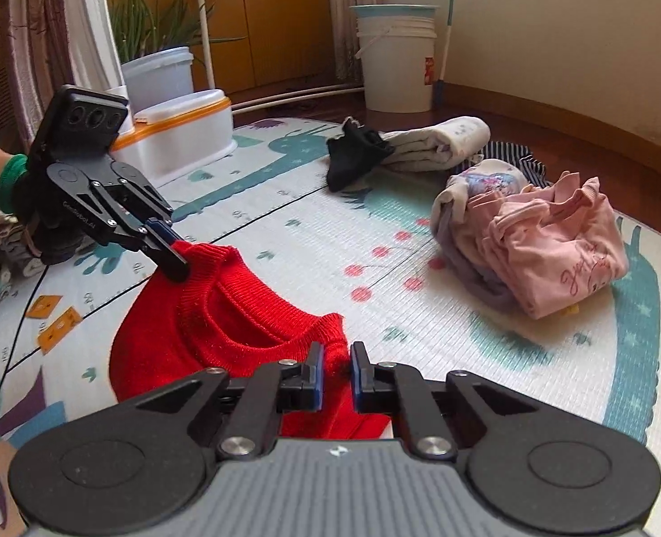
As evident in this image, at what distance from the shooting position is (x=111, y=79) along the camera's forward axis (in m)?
0.717

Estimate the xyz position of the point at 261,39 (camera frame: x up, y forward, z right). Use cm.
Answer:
(112.3, 133.6, -34.0)

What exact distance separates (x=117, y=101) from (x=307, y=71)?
1613 mm

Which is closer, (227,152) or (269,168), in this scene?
(269,168)

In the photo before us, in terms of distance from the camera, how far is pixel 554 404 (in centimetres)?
24.3

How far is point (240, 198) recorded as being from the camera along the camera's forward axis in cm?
63.6

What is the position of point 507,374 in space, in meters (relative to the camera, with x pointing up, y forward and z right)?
(-0.103, 0.280, 0.171)

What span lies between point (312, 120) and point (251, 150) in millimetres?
322

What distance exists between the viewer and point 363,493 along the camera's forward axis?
43mm

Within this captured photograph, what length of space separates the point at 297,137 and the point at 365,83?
0.534 m

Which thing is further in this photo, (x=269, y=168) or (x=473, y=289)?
(x=269, y=168)

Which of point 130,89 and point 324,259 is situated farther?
point 130,89

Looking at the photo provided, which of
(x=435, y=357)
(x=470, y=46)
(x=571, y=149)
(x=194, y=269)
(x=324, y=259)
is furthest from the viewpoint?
(x=470, y=46)

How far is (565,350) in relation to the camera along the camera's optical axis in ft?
0.940

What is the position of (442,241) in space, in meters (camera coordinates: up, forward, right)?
(0.035, 0.409, 0.143)

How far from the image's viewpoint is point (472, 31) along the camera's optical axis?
1.015 m

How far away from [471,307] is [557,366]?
4.82 inches

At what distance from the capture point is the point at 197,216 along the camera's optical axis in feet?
1.964

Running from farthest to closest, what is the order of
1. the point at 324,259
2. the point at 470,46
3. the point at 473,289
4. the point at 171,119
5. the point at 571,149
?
the point at 470,46 → the point at 571,149 → the point at 171,119 → the point at 324,259 → the point at 473,289

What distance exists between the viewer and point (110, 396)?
11.55 inches

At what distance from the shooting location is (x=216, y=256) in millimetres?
233

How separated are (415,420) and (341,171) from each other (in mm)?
580

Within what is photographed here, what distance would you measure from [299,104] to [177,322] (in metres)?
1.348
